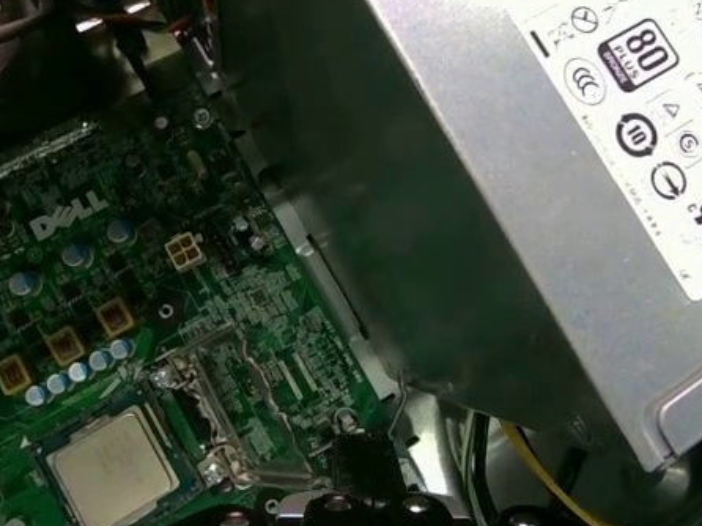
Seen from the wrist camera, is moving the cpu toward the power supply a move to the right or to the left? Right
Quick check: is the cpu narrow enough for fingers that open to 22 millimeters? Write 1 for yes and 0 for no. 0
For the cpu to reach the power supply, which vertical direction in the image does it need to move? Up
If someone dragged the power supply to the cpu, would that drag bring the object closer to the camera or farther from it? Farther
